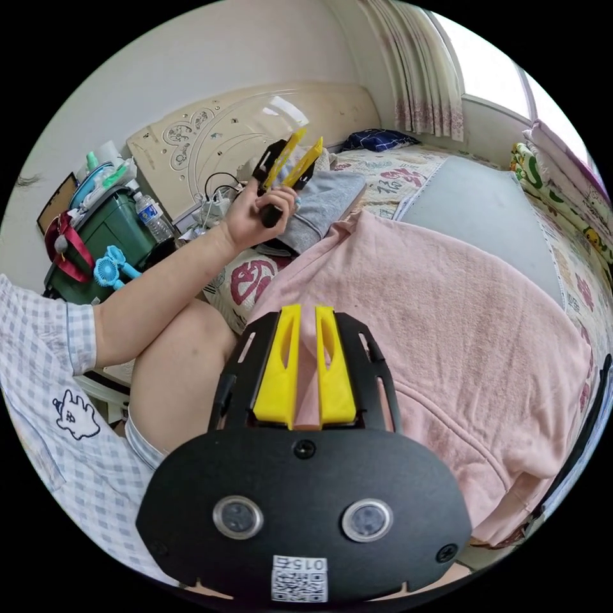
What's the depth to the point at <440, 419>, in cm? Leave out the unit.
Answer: 15.9
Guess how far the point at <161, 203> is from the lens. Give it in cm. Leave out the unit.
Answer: 72.6
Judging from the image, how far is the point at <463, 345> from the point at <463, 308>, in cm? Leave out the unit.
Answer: 5.6
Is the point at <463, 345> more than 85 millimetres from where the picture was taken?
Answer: yes
